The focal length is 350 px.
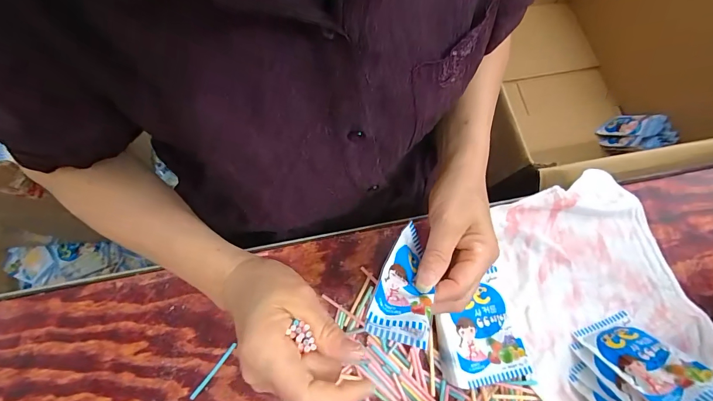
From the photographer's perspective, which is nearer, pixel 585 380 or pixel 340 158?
pixel 340 158

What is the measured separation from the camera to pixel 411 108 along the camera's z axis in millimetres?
276

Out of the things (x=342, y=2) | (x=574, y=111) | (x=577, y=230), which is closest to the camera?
(x=342, y=2)

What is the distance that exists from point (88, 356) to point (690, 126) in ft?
3.17

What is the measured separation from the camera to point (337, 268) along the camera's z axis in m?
0.39

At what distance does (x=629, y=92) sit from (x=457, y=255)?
0.72 metres

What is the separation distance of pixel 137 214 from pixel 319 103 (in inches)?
7.46

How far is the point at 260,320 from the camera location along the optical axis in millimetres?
220

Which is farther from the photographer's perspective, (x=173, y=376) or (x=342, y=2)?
(x=173, y=376)

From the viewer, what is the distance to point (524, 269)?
15.25 inches

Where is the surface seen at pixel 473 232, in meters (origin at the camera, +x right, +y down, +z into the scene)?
(0.095, 0.026, 0.287)

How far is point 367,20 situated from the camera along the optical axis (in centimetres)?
21.4

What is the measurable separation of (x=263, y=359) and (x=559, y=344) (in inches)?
12.41

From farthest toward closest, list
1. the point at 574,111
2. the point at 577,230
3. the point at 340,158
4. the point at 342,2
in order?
the point at 574,111, the point at 577,230, the point at 340,158, the point at 342,2

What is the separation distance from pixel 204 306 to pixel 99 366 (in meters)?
0.11

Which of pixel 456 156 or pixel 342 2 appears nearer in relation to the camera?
pixel 342 2

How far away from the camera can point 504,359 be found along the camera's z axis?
0.34 meters

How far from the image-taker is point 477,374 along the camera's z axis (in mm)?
343

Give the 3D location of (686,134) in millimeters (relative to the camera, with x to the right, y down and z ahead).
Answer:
(609, -122, 653)

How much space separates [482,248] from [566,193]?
0.609ft

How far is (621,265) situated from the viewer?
394mm

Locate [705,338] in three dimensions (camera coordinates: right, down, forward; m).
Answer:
(0.356, 0.141, 0.362)

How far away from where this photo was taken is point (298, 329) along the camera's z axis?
0.23m
